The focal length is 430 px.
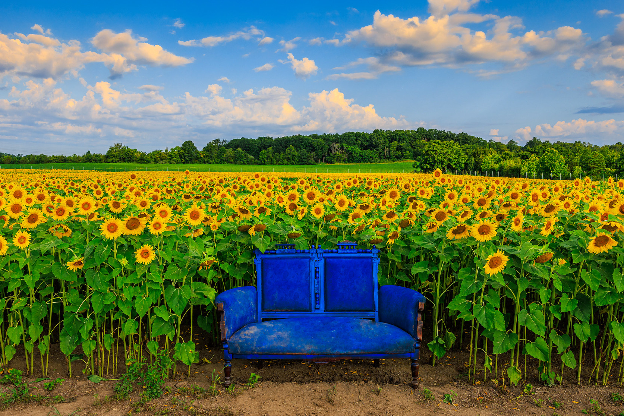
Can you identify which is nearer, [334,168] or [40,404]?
[40,404]

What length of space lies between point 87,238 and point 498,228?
165 inches

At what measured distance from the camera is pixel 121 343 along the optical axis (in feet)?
15.6

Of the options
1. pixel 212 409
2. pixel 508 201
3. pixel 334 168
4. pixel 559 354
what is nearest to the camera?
pixel 212 409

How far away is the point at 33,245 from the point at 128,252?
2.73 feet

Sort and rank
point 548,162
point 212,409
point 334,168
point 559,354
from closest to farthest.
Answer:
1. point 212,409
2. point 559,354
3. point 548,162
4. point 334,168

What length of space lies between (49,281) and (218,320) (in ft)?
5.82

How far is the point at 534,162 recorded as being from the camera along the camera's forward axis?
2582 inches

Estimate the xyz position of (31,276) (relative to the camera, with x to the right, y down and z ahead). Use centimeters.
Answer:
(-257, 63, 407)

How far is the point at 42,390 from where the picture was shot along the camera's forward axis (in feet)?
13.5

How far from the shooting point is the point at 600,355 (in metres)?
4.03

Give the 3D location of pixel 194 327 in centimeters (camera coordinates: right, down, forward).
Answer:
(-144, 148, 538)

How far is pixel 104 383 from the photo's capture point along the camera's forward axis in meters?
4.22

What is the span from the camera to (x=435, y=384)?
13.4 feet

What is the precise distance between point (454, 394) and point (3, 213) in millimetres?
5406

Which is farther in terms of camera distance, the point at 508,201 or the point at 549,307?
the point at 508,201

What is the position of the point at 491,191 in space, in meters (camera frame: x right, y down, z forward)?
(2.41, -0.22, 5.58)

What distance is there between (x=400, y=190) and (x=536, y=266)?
4713 mm

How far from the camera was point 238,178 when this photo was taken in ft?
41.5

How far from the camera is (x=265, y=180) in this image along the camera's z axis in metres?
9.18

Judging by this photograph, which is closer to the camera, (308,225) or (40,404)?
(40,404)

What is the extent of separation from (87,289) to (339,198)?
3124 mm

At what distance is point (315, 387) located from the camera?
4033 mm
